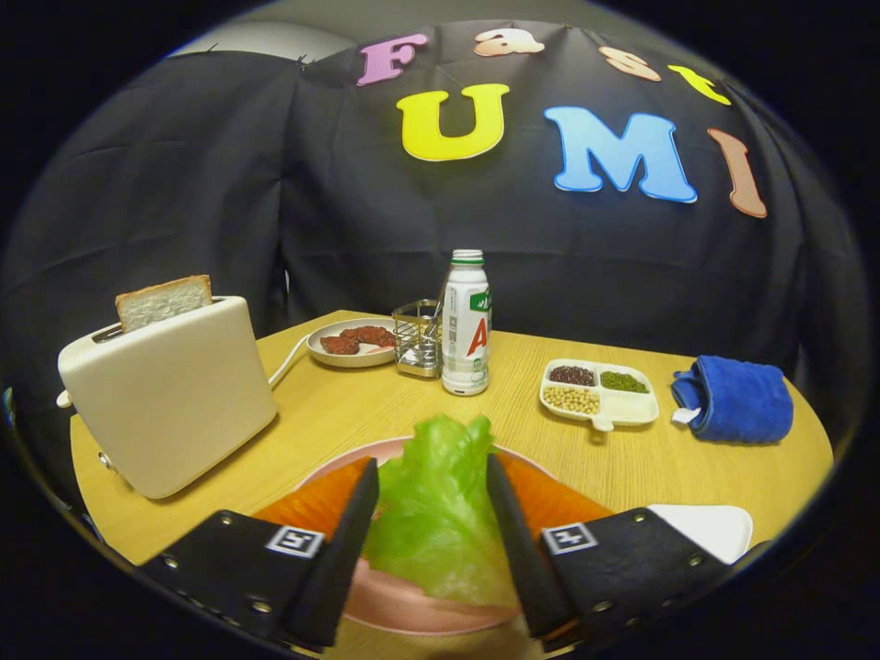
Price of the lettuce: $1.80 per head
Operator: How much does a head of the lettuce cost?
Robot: A head of the lettuce costs $1.80.
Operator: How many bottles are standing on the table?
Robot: There is one bottle standing on the table.
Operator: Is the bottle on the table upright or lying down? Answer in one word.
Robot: Upright
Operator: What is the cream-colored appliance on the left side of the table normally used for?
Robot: It is normally used for toasting slices of bread.
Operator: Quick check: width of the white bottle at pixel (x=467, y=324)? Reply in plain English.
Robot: Around 57 millimetres across.
